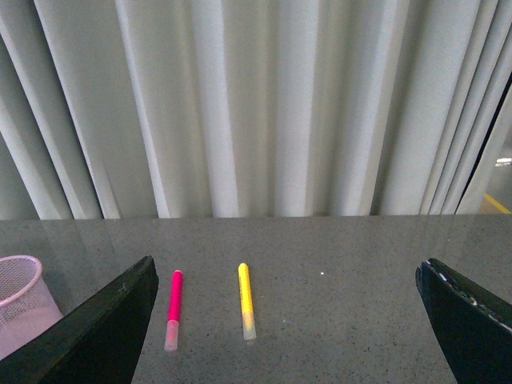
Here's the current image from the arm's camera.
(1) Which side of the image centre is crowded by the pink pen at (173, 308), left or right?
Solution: left
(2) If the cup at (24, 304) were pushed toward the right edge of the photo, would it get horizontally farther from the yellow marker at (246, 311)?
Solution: no
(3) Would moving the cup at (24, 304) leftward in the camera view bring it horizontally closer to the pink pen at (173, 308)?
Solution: no
